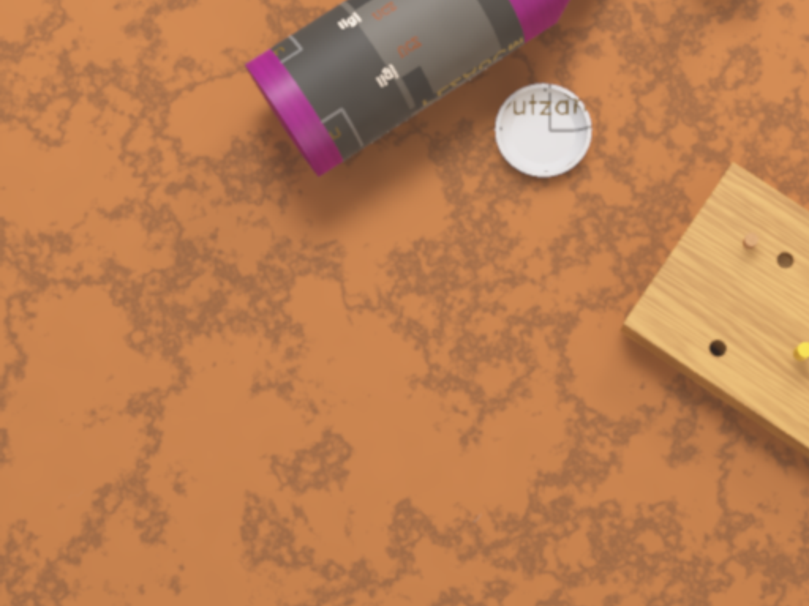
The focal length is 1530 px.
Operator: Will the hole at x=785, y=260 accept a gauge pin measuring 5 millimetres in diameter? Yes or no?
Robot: Yes
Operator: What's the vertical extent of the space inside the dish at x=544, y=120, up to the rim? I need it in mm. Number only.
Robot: 6
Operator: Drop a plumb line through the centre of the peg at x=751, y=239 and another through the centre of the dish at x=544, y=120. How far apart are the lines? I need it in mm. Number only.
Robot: 124
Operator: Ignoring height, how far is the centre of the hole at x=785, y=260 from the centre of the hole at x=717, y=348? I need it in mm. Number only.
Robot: 58
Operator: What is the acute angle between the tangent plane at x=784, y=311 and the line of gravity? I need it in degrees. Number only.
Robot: 90
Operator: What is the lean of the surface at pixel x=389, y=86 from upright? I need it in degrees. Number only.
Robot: 47
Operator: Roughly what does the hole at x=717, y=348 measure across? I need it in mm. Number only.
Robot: 9
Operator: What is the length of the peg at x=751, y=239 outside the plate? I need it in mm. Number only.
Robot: 9
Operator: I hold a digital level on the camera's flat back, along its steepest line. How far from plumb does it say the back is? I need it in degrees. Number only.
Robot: 80
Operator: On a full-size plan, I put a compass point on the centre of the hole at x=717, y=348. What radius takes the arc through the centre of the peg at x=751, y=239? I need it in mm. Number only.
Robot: 57
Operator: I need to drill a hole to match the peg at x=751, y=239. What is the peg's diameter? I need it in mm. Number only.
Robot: 7
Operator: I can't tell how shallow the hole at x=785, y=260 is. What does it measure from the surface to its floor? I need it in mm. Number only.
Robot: 9
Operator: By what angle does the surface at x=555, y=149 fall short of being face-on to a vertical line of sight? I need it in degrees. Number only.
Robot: 0
